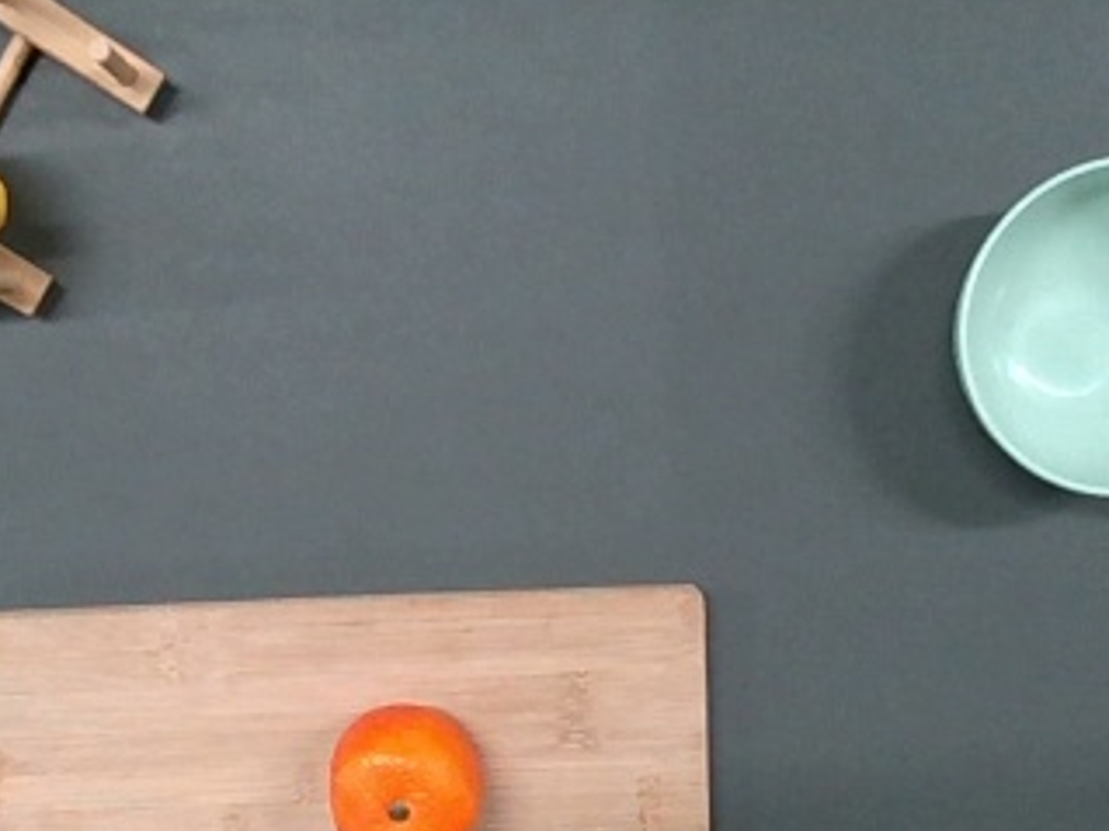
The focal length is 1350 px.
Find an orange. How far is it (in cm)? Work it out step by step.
Position in the image: (408, 763)
Opposite edges: (332, 785), (481, 785)
Span in pixels = 481 - 332 = 149 px
Physical span ≈ 6.2 cm
Depth = focal length · physical span / span in pixels = 1350 · 6.2 / 149 = 56.2 cm
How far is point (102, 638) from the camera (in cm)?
60.6
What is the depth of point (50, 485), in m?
0.61
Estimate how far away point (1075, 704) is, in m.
0.61
